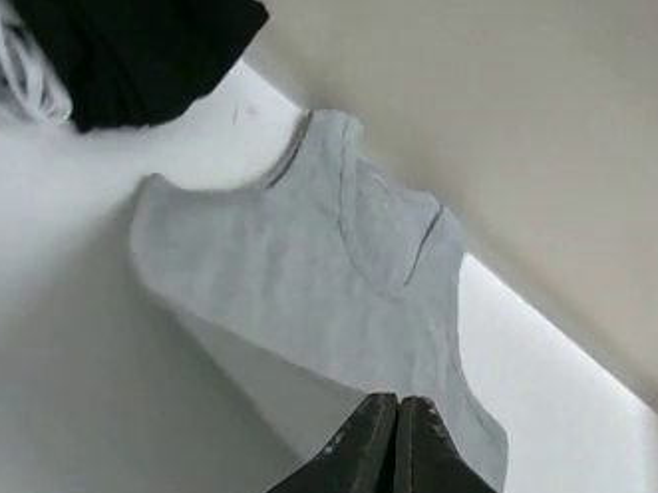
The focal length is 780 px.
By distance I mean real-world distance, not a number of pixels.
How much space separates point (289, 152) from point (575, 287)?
1.165 feet

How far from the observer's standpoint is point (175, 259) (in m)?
0.509

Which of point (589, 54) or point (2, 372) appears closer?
point (2, 372)

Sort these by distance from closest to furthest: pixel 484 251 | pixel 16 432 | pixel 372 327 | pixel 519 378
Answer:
pixel 16 432 < pixel 372 327 < pixel 519 378 < pixel 484 251

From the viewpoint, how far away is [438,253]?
71.4cm

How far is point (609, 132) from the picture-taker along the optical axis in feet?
2.199

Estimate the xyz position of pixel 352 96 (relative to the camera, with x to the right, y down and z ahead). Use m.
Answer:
(0.023, -0.132, 0.706)

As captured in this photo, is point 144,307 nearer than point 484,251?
Yes

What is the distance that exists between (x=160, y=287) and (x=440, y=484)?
0.414 metres

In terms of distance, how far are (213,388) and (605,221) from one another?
0.443 meters

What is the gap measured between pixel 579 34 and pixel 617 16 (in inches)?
1.24

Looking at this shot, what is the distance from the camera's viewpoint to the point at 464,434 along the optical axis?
0.612 meters

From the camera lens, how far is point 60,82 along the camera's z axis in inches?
18.76

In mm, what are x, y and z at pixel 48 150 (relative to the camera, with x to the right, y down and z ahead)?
(-164, -56, 489)

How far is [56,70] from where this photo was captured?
47.0 cm

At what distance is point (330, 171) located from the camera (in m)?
0.662

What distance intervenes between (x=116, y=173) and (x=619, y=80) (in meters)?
0.404

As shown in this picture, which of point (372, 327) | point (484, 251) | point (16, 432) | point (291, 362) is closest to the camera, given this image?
point (16, 432)

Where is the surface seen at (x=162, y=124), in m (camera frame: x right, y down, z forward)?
(-0.113, -0.083, 0.561)

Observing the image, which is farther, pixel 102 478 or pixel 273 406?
pixel 273 406

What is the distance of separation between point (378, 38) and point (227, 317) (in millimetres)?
285

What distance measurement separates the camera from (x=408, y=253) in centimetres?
68.4

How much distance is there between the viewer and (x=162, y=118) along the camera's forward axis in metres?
0.532
